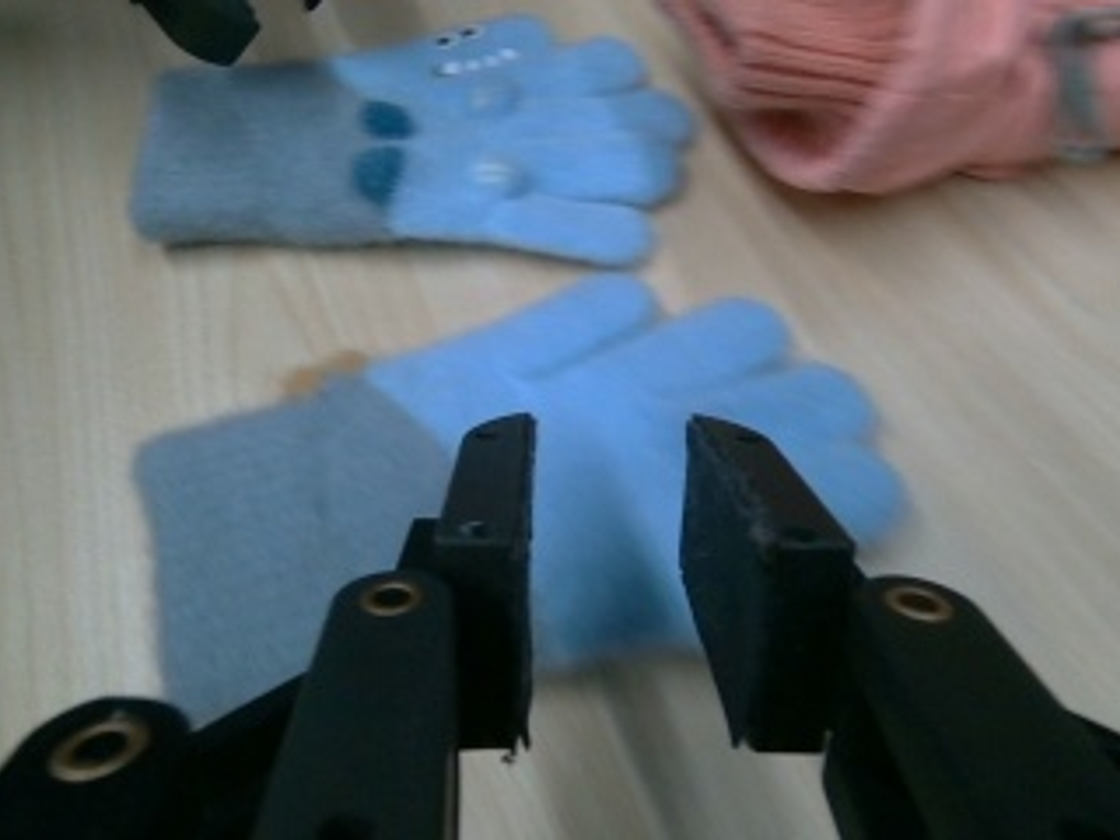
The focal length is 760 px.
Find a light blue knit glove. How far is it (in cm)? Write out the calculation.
Position in the image: (481, 134)
Endpoints: (149, 121), (680, 147)
Size in pixels = √((680 − 149)² + (147 − 121)²) = 532 px
Actual size ≈ 13.4 cm
Depth = focal length × actual size / size in pixels = 760 × 13.4 / 532 = 19.1 cm
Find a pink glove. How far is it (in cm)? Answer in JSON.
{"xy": [883, 96], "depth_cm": 13.8}
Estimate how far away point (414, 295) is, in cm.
17.5
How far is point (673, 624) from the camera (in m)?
0.126
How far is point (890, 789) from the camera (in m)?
0.063
